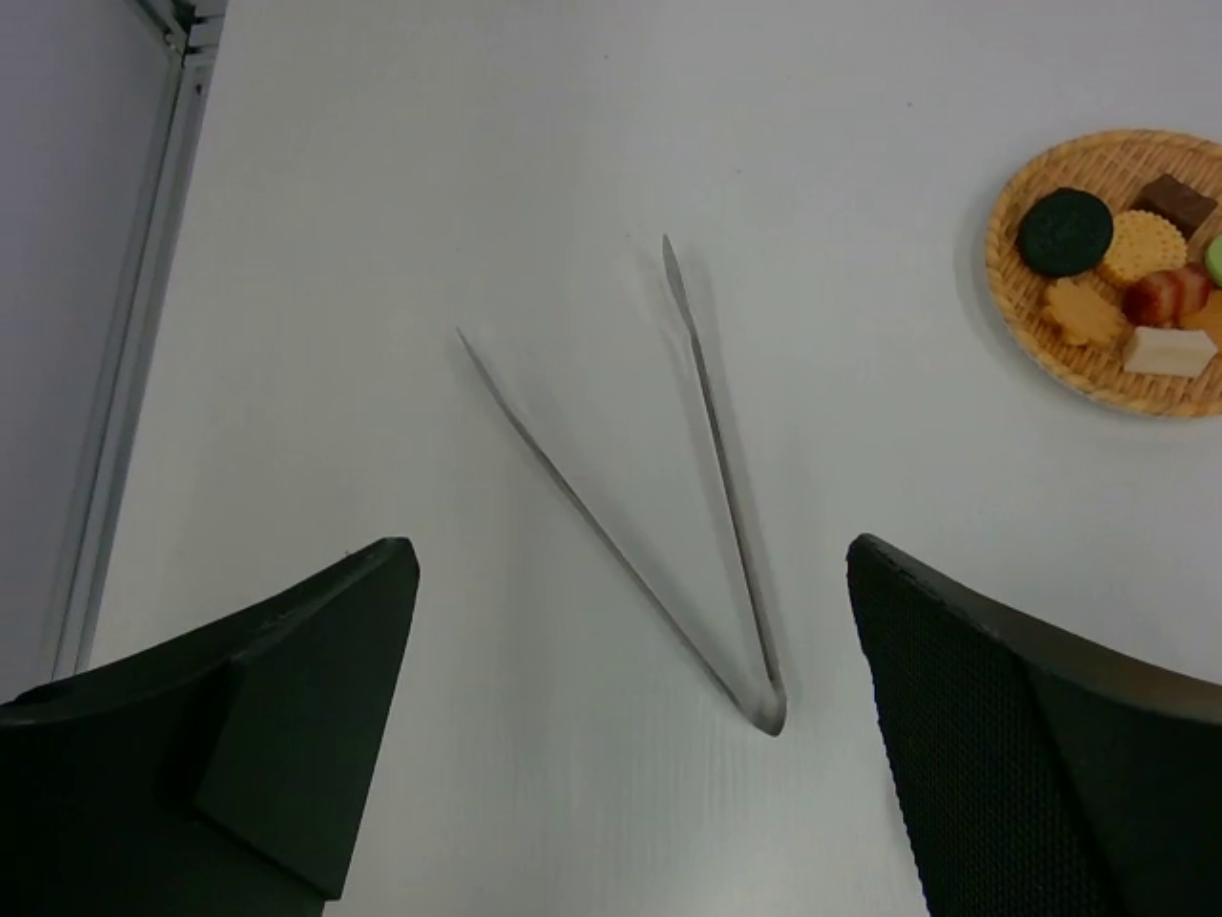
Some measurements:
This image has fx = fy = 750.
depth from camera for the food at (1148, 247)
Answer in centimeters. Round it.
41 cm
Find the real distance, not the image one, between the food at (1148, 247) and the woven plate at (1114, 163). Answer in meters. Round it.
0.06 m
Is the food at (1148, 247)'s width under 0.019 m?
no
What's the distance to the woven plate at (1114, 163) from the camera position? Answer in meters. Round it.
0.43 m
